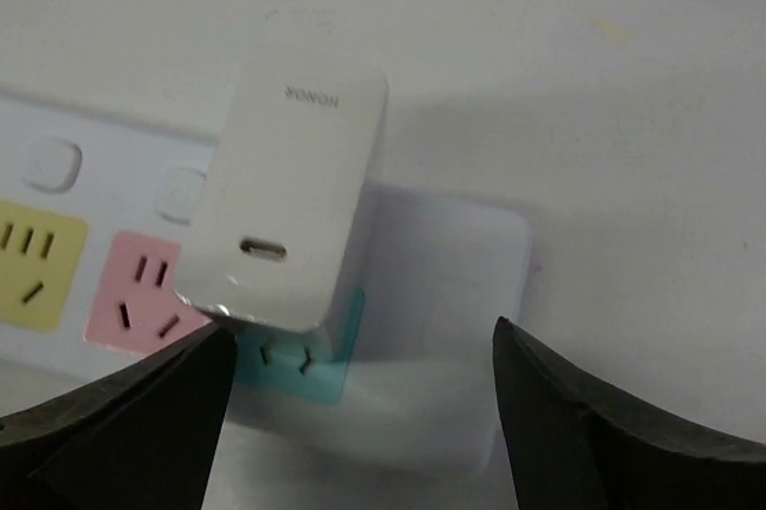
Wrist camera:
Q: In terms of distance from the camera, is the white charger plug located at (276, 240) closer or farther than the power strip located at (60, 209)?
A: closer
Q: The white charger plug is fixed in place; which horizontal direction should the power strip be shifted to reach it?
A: right
